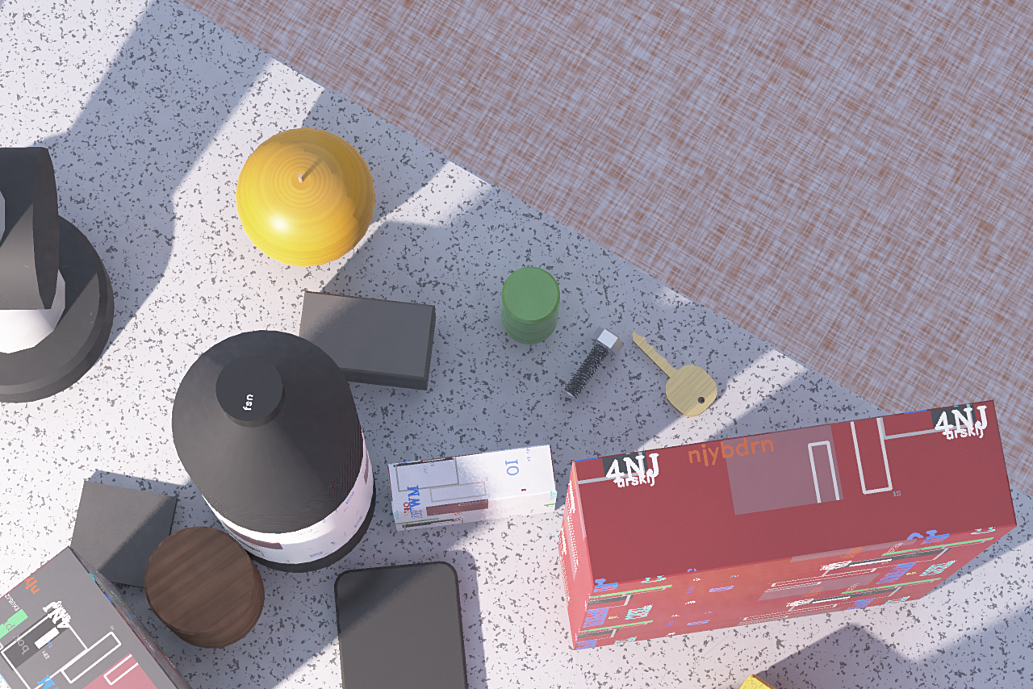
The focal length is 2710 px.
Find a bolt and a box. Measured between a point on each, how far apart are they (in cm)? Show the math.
Bolt: at (593, 361), depth ≈ 152.8 cm
Box: at (472, 487), depth ≈ 145.0 cm
Gap in the image plane ≈ 9.5 cm
Depth gap = 152.8 - 145.0 = 7.8 cm
Distance = sqrt(gap in the image plane^2 + depth gap^2) = sqrt(9.5^2 + 7.8^2) = 12.3 cm
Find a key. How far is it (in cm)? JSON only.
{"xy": [682, 382], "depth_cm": 153.3}
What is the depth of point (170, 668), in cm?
142.1
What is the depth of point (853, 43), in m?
2.402
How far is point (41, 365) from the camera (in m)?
1.500
